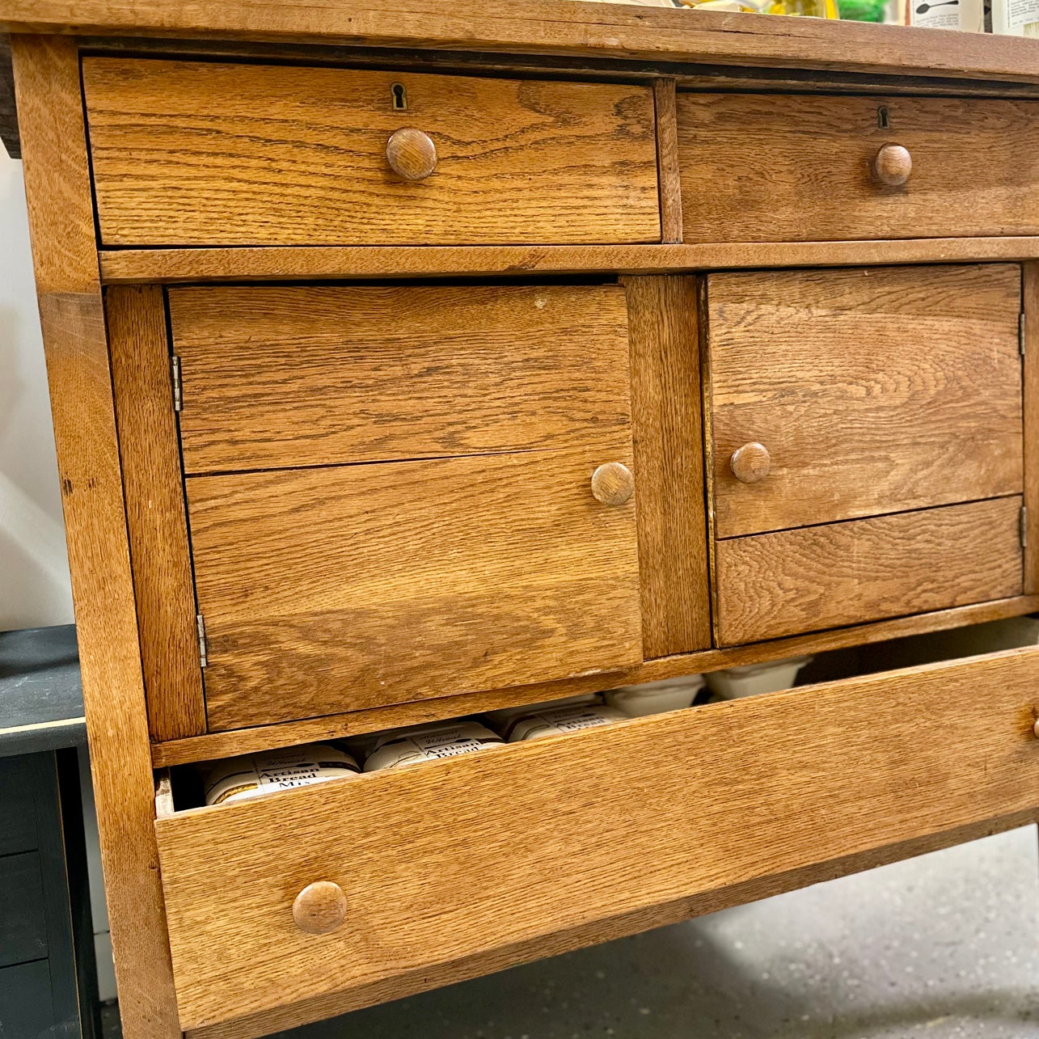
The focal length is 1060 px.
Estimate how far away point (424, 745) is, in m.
0.896
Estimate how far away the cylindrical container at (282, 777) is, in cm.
84.7
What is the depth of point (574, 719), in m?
0.956
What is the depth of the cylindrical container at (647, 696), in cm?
99.9
